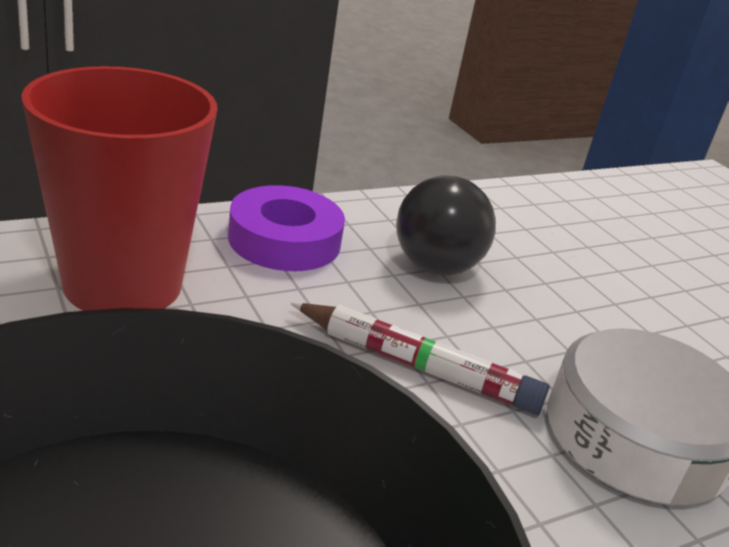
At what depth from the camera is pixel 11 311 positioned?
377 millimetres

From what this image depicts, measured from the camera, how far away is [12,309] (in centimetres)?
37.9

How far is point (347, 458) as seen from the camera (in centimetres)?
31.0

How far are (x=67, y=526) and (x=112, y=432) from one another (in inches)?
1.84

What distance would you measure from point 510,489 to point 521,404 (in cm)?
4.8

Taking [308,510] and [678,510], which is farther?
[678,510]

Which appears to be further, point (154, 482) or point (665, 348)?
point (665, 348)

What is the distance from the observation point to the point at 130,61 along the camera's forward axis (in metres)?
1.244

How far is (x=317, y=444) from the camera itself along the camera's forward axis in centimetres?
31.6

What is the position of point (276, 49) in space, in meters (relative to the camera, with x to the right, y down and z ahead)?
(-0.144, -0.367, 1.319)

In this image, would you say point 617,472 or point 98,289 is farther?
point 98,289

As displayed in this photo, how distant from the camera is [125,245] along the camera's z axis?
0.359m

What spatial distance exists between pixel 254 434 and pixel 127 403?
51 mm

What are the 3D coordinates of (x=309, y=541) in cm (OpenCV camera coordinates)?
(-2.0, 9.6, 28.9)

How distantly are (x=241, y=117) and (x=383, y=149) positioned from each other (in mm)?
1326

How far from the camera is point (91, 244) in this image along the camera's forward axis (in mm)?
358

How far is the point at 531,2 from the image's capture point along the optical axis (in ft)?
8.501

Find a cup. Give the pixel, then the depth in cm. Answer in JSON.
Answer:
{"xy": [120, 180], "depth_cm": 33.7}
